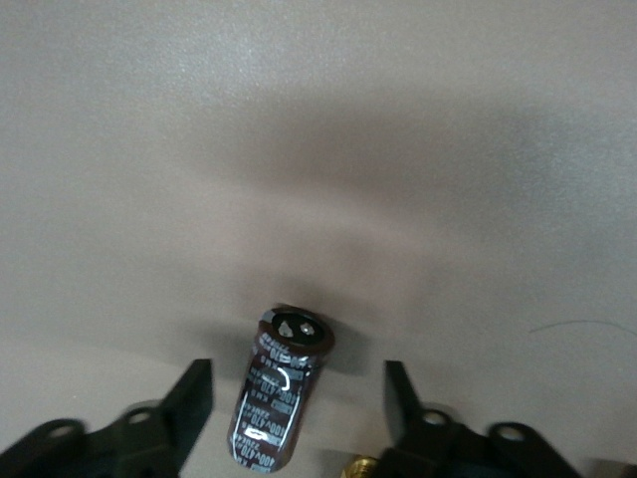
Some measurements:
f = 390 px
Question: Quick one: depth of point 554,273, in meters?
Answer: Around 0.148 meters

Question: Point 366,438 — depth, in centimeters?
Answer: Around 18.0 centimeters

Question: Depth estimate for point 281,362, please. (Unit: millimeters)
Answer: Around 137 millimeters

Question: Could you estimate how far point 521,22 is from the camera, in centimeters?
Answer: Around 12.3 centimeters

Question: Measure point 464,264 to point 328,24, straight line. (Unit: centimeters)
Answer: Around 9.9 centimeters

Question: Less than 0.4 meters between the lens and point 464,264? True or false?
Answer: True

